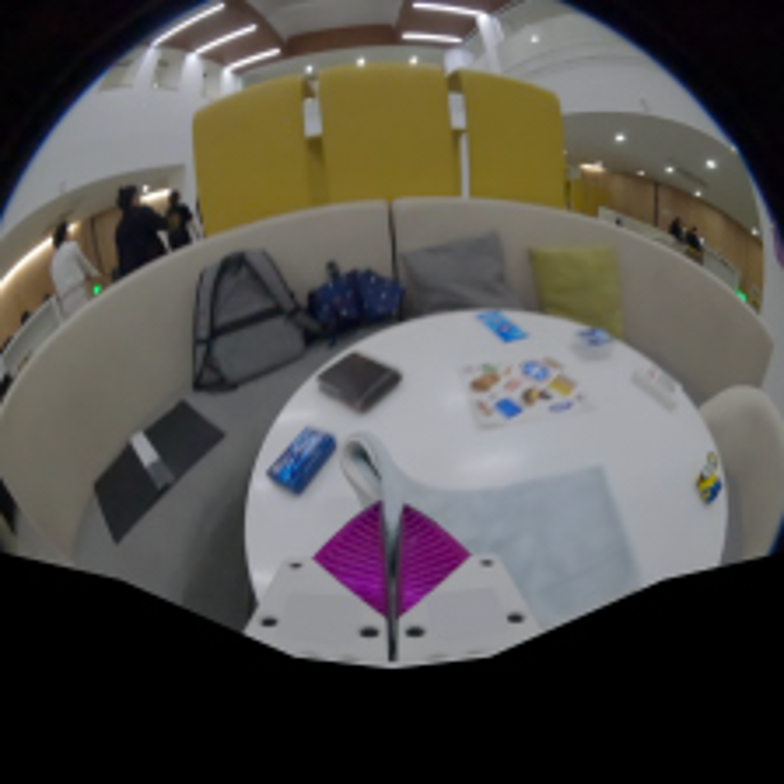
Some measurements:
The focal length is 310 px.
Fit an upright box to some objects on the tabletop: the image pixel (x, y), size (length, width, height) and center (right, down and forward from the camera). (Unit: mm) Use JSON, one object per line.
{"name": "blue tissue pack", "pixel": [309, 449], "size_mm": [91, 50, 24], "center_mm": [-116, 92, 384]}

